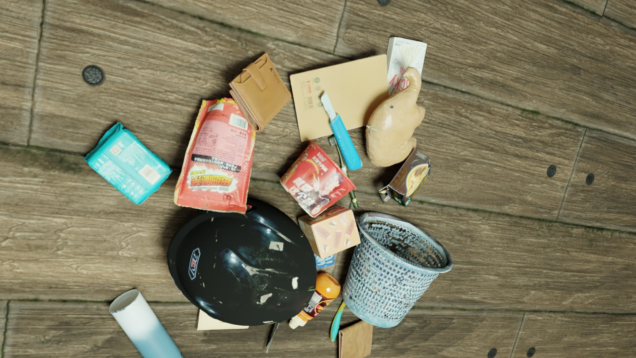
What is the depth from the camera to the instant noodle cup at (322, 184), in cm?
94.0
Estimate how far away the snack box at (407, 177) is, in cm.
103.7
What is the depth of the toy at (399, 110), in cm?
96.5
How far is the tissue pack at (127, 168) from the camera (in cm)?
83.0
